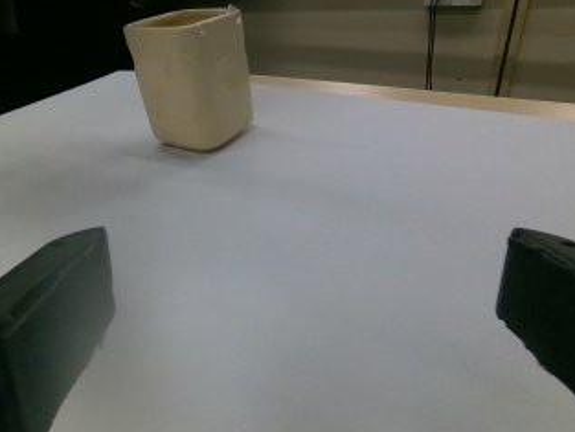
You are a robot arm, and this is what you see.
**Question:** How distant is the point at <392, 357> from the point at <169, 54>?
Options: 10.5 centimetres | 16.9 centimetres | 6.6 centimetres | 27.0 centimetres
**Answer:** 27.0 centimetres

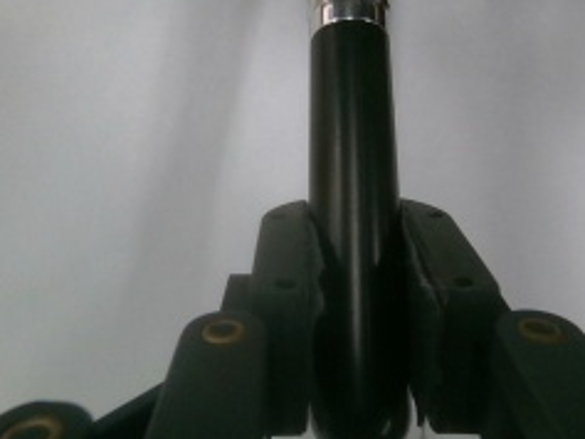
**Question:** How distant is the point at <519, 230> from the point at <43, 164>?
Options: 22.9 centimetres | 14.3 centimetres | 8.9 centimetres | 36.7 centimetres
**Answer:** 14.3 centimetres

